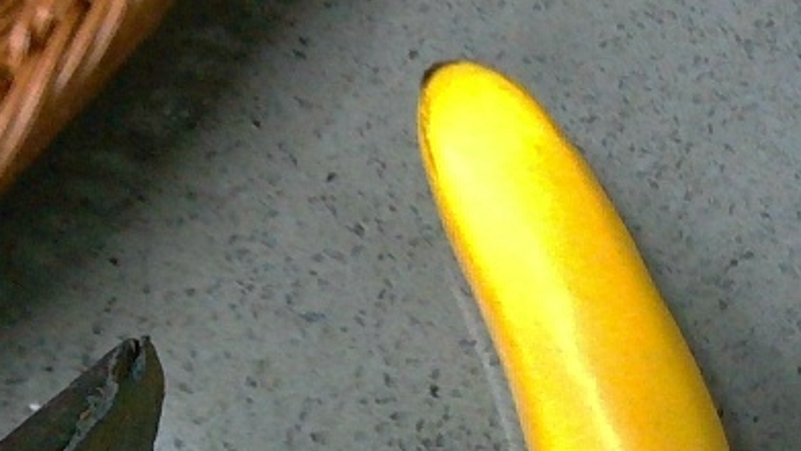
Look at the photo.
sideways move needed to align with the banana at (584, 349) (meters)?
Answer:
0.027 right
How much approach distance remains between the fingertips and the banana at (584, 349) (meters)? Leave out the unit.
Answer:
0.041
